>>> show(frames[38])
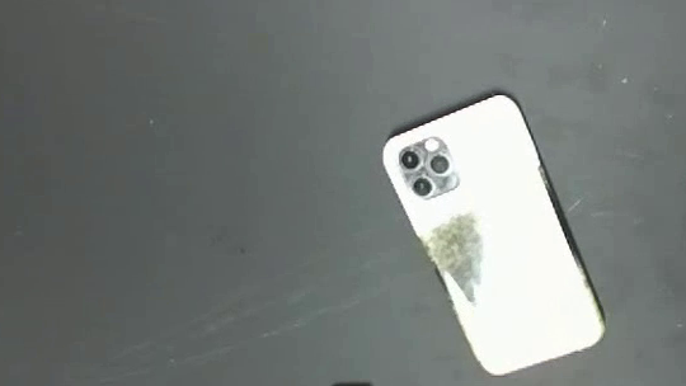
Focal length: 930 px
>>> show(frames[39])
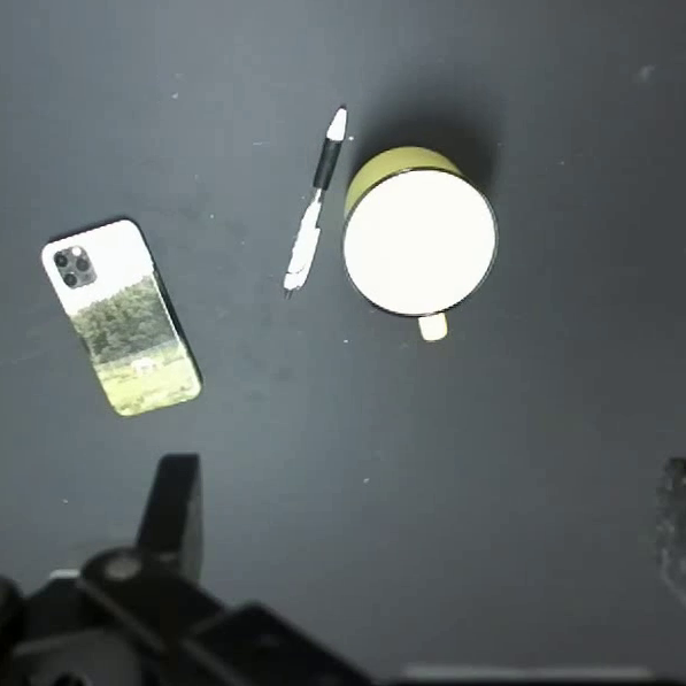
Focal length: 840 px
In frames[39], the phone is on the left.
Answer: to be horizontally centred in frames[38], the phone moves left.
